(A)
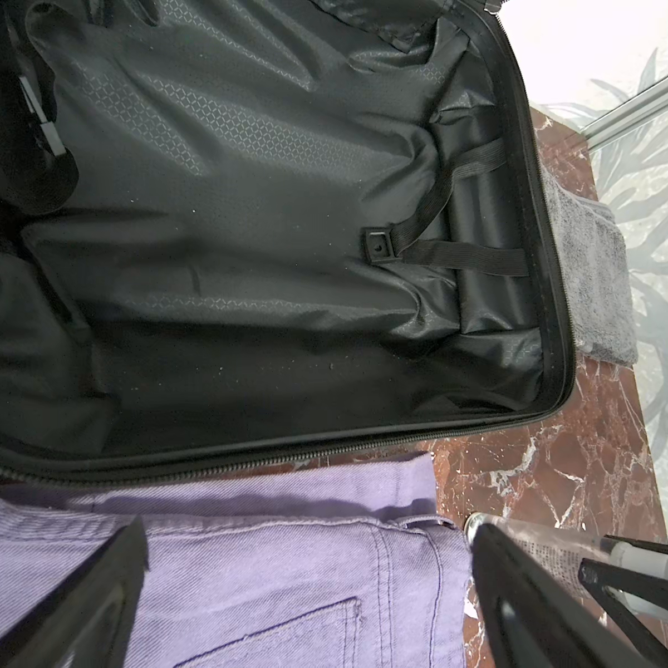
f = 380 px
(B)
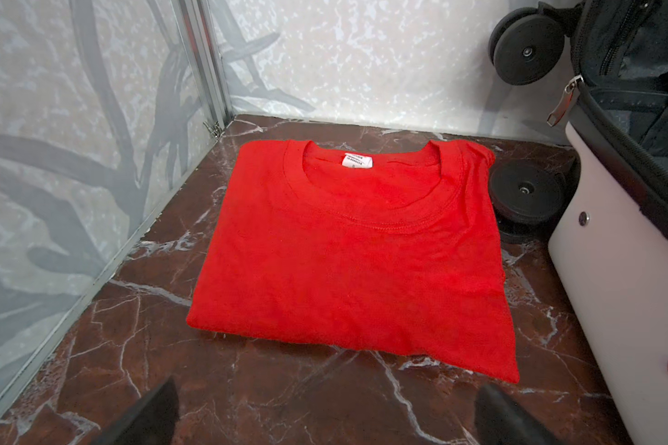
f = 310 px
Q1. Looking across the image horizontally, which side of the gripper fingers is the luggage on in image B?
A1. right

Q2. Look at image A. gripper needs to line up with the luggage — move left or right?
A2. left

